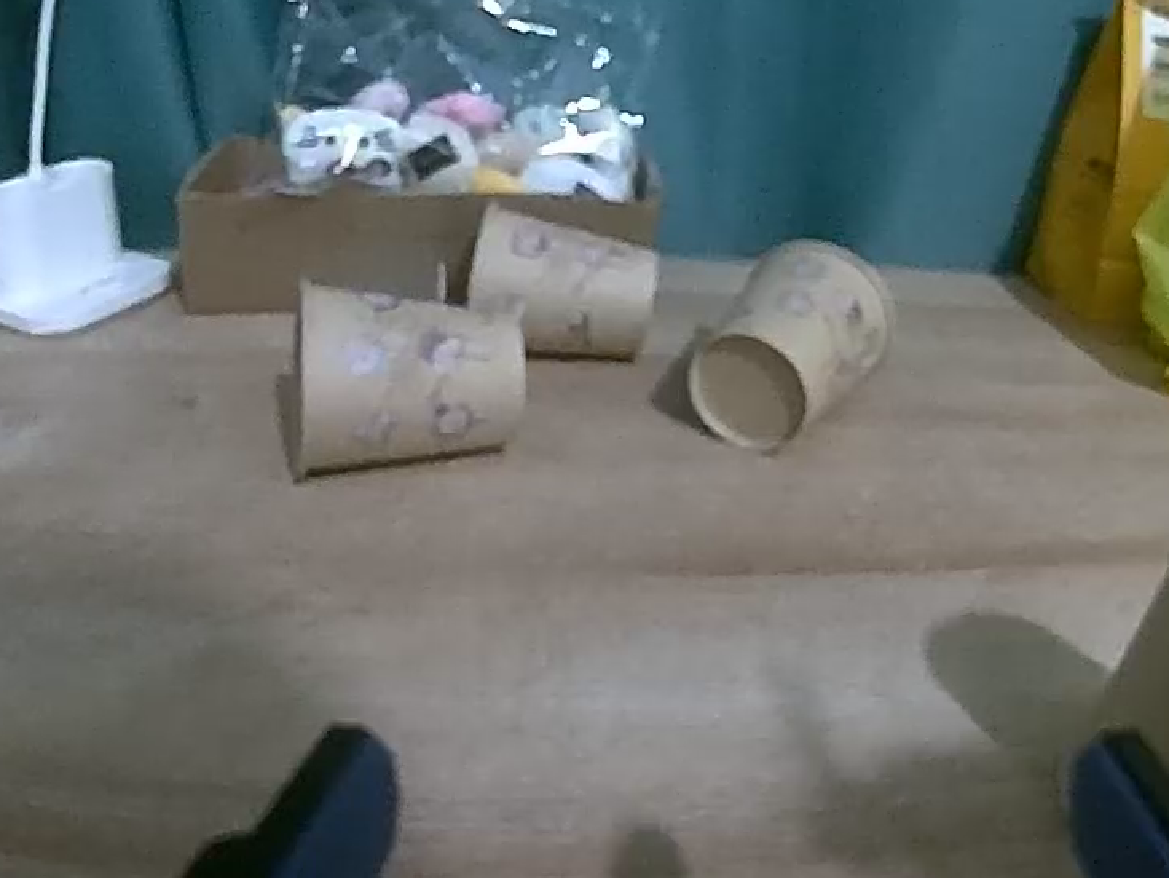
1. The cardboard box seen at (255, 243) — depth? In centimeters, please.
About 45.0 cm
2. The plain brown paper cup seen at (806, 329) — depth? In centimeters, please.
About 38.8 cm
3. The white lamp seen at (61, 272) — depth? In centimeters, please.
About 45.0 cm
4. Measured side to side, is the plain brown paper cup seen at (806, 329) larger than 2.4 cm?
Yes
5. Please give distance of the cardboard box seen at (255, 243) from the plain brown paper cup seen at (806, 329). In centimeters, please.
About 28.7 cm
